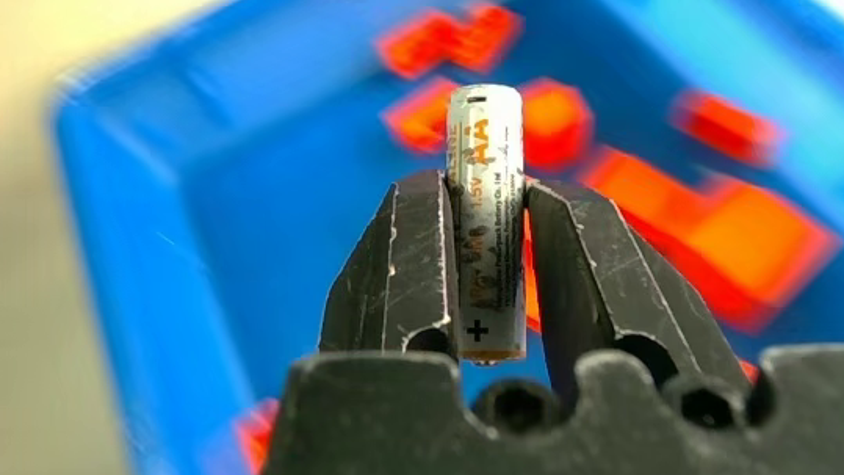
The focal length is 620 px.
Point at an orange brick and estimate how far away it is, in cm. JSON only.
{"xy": [556, 112], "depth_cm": 21.5}
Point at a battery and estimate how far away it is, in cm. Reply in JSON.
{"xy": [484, 112], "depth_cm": 10.6}
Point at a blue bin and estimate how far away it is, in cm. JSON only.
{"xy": [229, 157], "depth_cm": 27.2}
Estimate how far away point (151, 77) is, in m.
0.240
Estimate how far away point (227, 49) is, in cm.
24.7
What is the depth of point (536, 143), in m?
0.218
